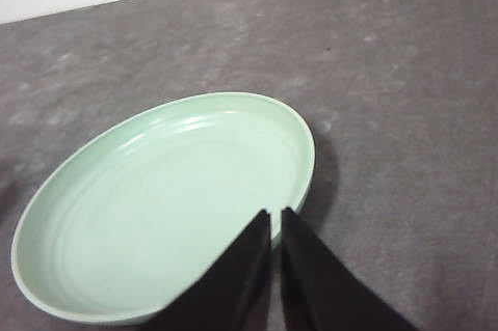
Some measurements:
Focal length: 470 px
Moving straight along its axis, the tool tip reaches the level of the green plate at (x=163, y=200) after 18.2 centimetres.
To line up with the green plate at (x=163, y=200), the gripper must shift left.
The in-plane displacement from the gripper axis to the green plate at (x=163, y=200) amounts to 7.8 centimetres left and 10.6 centimetres down.
